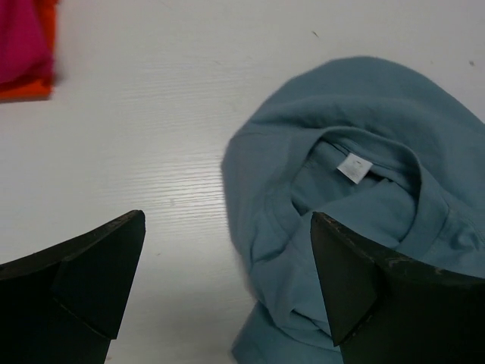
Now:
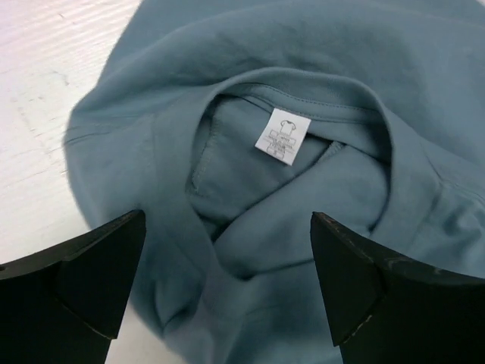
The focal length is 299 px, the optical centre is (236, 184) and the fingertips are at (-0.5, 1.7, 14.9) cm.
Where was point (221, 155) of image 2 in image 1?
[311, 174]
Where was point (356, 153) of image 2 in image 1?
[398, 187]
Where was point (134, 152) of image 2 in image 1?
[267, 154]
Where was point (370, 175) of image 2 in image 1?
[405, 202]
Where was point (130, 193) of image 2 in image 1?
[261, 176]
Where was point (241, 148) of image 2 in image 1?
[324, 172]
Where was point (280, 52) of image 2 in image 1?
[362, 121]
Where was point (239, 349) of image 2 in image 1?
[299, 291]
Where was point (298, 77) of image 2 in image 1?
[368, 137]
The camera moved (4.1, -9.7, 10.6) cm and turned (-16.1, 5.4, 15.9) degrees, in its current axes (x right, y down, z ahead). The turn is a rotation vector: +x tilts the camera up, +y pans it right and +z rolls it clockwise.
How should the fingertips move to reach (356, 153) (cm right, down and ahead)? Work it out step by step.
Same point in image 1: (398, 187)
Lens distortion: small
Without the rotation = (398, 187) rotated by (16.1, -5.4, -15.9) degrees = (354, 62)
Parallax in y = 62 - 153 = -91 px
Pixels from centre = 62 - 184 = -122 px
Depth = (focal length · move down - pixels from centre · move ahead) / parallax = (299 · (-9.7) - (-122) · 10.6) / (-91) = (-2900.3 - (-1293.2)) / (-91) = -1607.1 / (-91) = 17.7 cm
Right of the camera = (x - centre x) · depth / focal length = (356 - 236) · 17.7 / 299 = 7.1 cm
Down from the camera = (y - centre y) · depth / focal length = (153 - 184) · 17.7 / 299 = -1.8 cm
Offset = (right, down, depth) - fingertips = (7.1, -1.8, 17.7) - (-0.5, 1.7, 14.9) = (7.6, -3.5, 2.8) cm
Between the fingers? no
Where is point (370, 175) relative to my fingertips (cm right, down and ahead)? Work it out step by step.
Same point in image 1: (405, 202)
Lens distortion: small
Without the rotation = (405, 202) rotated by (16.1, -5.4, -15.9) degrees = (363, 75)
Parallax in y = 75 - 175 = -100 px
Pixels from centre = 75 - 184 = -109 px
Depth = (focal length · move down - pixels from centre · move ahead) / parallax = (299 · (-9.7) - (-109) · 10.6) / (-100) = (-2900.3 - (-1155.4)) / (-100) = -1744.9 / (-100) = 17.4 cm
Right of the camera = (x - centre x) · depth / focal length = (370 - 236) · 17.4 / 299 = 7.8 cm
Down from the camera = (y - centre y) · depth / focal length = (175 - 184) · 17.4 / 299 = -0.5 cm
Offset = (right, down, depth) - fingertips = (7.8, -0.5, 17.4) - (-0.5, 1.7, 14.9) = (8.3, -2.2, 2.5) cm
Between the fingers? no
